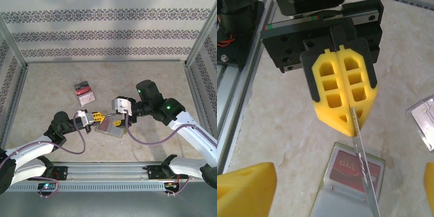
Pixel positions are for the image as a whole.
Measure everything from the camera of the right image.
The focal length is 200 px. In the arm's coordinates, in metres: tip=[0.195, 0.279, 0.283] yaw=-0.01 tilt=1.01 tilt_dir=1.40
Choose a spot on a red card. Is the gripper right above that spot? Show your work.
Red card: pixel (352, 169)
Spot straight below the gripper: (307, 203)
Error right in the image ~ 0.071 m
Error up in the image ~ 0.055 m
Image right, in the arm's axes = (cos(yaw), sin(yaw)) = (cos(-0.01), sin(-0.01)) = (1.000, -0.010)
Image up, in the arm's axes = (-sin(yaw), cos(yaw)) = (0.010, 1.000)
Move = error right * image right + error up * image up = 0.071 * (1.000, -0.010) + 0.055 * (0.010, 1.000) = (0.072, 0.054) m
Target = tip + move = (0.195, 0.279) + (0.072, 0.054) = (0.267, 0.333) m
Length of the move = sqrt(0.072**2 + 0.054**2) = 0.090 m
Lined up (within 0.02 m)? 0.090 >= 0.02, so no
